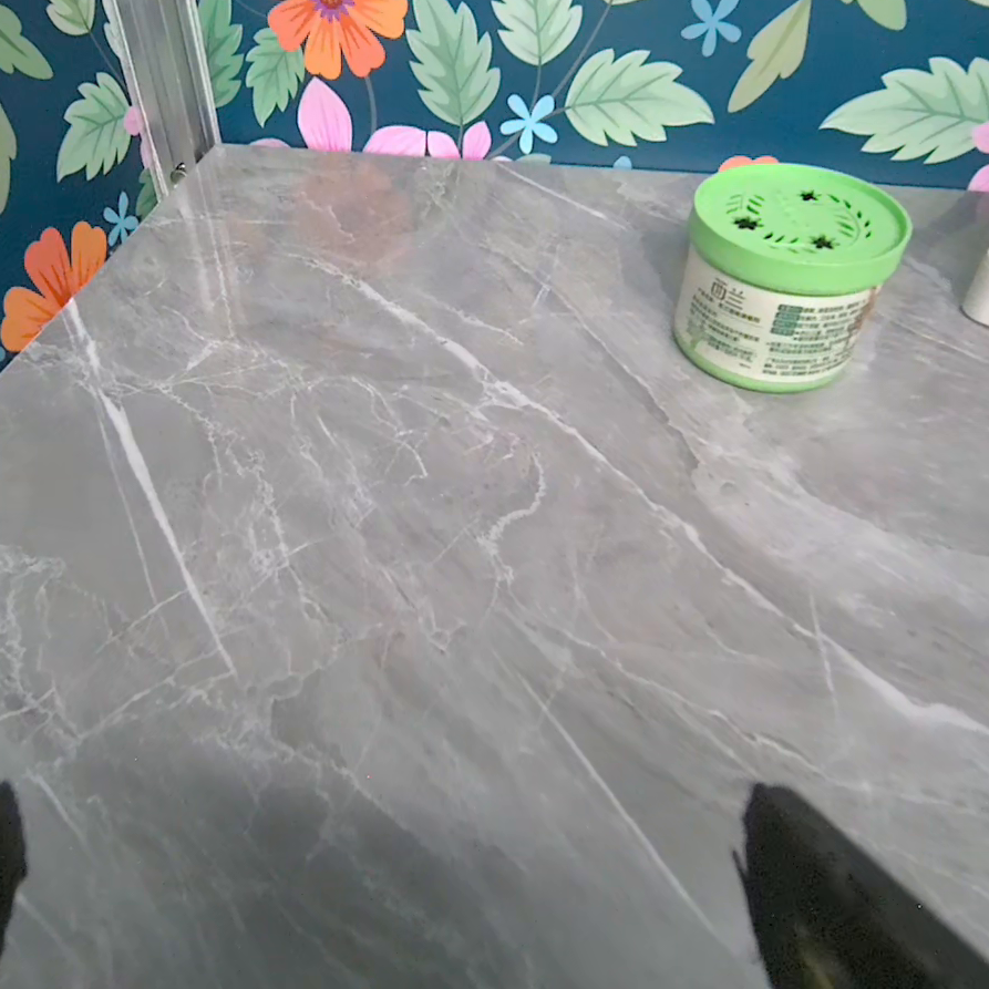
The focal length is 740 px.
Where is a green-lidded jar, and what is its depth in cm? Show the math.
Location: (800, 236)
Opposite edges: (761, 390), (814, 167)
Apparent size = sqrt((814 - 761)**2 + (390 - 167)**2) = 229 px
Actual size ~ 7.9 cm
Distance from the camera = focal length * actual size / apparent size = 740 * 7.9 / 229 = 25.5 cm
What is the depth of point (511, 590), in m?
0.218
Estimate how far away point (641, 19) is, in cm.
39.6
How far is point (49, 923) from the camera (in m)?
0.164
